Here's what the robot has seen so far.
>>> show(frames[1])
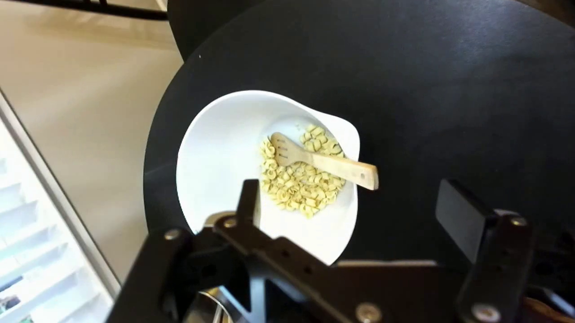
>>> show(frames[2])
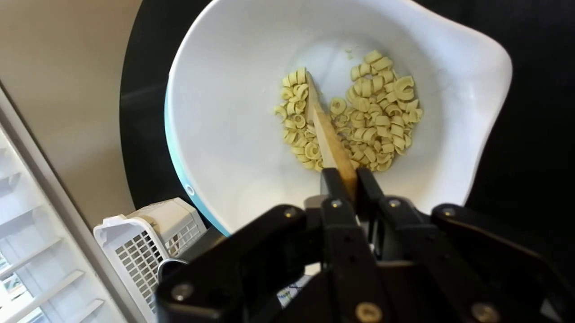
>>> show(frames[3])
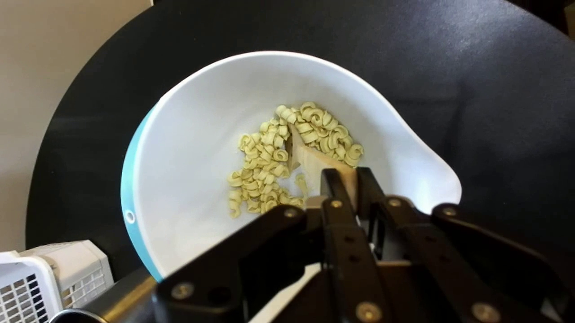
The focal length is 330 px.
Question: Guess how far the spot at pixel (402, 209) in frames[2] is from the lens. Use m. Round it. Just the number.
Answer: 0.12

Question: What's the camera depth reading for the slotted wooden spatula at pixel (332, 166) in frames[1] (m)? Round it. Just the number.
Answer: 0.41

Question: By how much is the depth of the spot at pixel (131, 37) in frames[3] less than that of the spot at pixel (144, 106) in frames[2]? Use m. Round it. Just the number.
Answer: 0.10

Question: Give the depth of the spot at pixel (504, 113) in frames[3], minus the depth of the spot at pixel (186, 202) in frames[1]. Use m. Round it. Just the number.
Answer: -0.13

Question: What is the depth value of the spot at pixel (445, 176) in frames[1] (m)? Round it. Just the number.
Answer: 0.49

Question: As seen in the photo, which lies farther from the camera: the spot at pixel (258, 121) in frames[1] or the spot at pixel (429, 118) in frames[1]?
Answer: spot at pixel (258, 121) in frames[1]

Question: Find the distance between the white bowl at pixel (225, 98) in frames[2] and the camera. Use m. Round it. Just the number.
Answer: 0.36

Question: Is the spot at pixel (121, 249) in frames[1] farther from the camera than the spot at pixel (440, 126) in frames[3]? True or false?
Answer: True.

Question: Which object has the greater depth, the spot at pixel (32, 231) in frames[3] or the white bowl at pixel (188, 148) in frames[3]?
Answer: spot at pixel (32, 231) in frames[3]

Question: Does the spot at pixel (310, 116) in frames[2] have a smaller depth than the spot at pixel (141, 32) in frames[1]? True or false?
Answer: True.

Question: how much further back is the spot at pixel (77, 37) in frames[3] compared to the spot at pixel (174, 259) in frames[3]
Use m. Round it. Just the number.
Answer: 0.48

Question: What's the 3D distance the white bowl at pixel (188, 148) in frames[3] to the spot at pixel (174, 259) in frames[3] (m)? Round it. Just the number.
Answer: 0.12

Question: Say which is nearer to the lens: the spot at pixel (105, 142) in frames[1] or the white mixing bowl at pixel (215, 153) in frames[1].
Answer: white mixing bowl at pixel (215, 153) in frames[1]

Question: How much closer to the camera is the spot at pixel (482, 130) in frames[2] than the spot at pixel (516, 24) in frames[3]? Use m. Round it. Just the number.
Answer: 0.14

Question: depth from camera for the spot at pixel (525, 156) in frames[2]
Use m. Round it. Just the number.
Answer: 0.35

